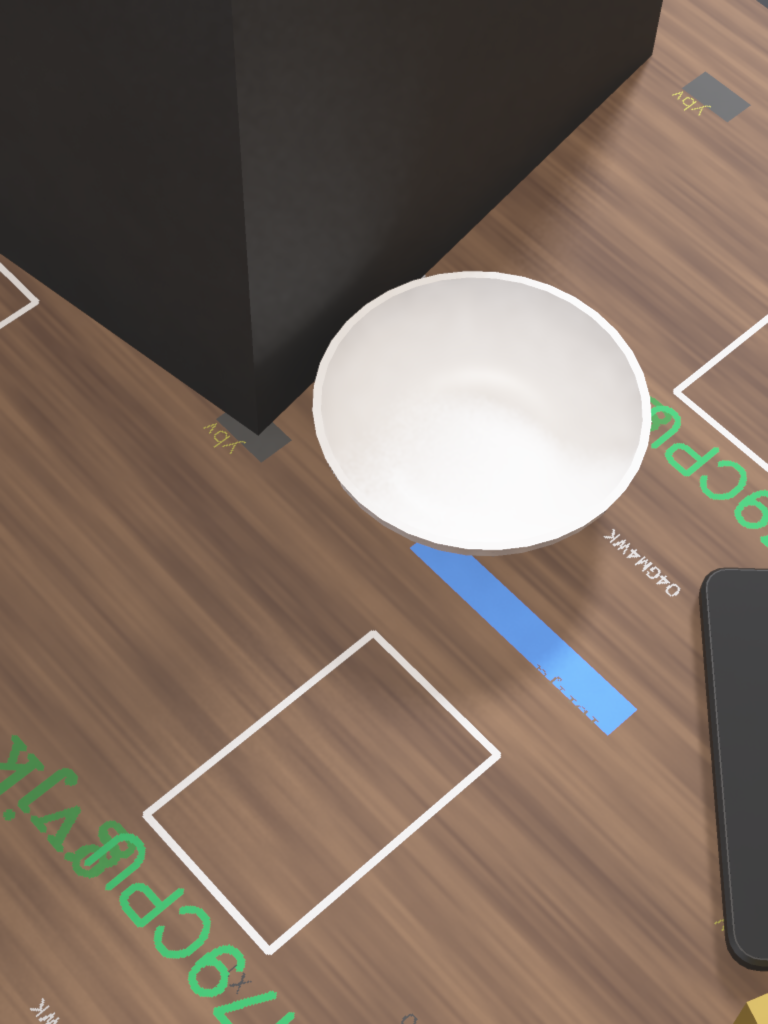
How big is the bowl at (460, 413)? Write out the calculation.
True size: about 12.1 cm
Edges: (313, 413), (650, 413)
Apparent size = 650 - 313 = 337 px
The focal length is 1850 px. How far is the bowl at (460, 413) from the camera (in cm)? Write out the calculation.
Depth = focal length * true size / apparent size = 1850 * 12.1 / 337 = 66.4 cm
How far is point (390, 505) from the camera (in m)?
0.67
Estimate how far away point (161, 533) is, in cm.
67.4
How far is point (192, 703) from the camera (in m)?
0.64
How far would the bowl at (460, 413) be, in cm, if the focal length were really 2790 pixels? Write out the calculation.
Depth = focal length * true size / apparent size = 2790 * 12.1 / 337 = 100.2 cm
